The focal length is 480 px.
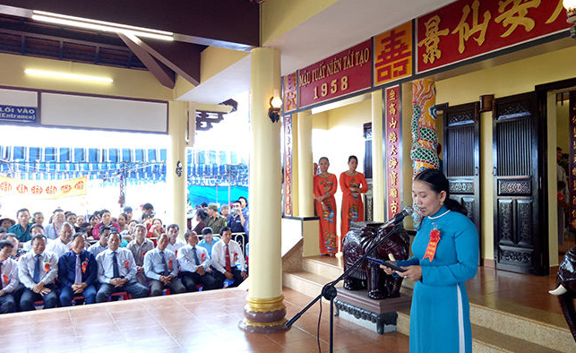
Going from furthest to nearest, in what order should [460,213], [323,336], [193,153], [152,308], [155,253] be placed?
[193,153]
[155,253]
[152,308]
[323,336]
[460,213]

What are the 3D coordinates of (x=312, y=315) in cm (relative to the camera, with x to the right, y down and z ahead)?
(25, 143, 488)

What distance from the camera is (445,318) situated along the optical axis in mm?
2174

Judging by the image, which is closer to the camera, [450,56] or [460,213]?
[460,213]

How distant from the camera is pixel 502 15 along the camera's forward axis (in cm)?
380

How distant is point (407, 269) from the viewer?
215cm

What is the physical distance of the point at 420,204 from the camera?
7.40 feet

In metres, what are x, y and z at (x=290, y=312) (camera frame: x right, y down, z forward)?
(0.03, 1.43, 5.03)

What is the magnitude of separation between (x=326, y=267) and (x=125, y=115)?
4.85 metres

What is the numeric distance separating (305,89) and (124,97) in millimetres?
3749

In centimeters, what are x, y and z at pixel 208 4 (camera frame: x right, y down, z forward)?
(-74, -160, 444)

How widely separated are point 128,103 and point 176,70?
231cm

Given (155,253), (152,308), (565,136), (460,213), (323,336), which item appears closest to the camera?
(460,213)

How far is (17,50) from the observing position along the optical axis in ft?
25.2

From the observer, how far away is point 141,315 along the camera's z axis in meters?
4.87

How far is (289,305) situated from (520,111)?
10.8 feet

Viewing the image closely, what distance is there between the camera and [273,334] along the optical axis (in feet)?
14.3

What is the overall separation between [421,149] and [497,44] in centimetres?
123

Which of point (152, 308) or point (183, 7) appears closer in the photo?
point (183, 7)

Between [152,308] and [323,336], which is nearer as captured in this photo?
[323,336]

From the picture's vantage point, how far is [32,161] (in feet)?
30.9

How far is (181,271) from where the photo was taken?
6.62 meters

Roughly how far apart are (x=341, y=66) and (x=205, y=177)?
8.08 meters
